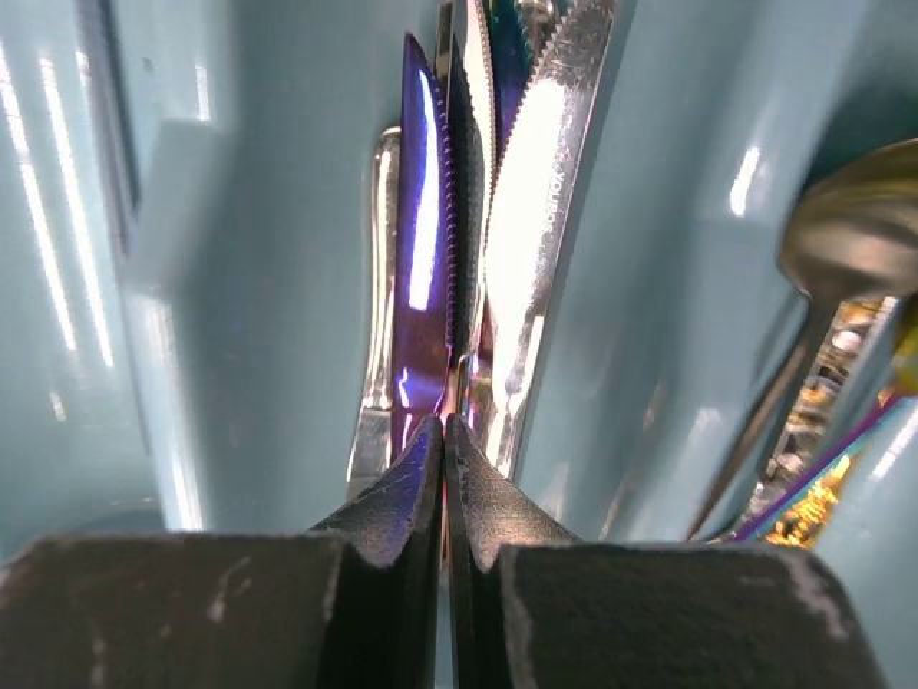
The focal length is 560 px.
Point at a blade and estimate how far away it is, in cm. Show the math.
Pixel: (540, 164)
Endpoints: (490, 222), (562, 238)
Size in the image = sqrt((562 - 490)^2 + (238 - 222)^2) = 74 px
Actual size: about 2.1 cm
Depth = focal length * actual size / size in the image = 560 * 2.1 / 74 = 15.9 cm
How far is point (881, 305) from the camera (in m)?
0.158
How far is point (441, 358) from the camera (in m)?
0.186
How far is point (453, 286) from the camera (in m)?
0.177
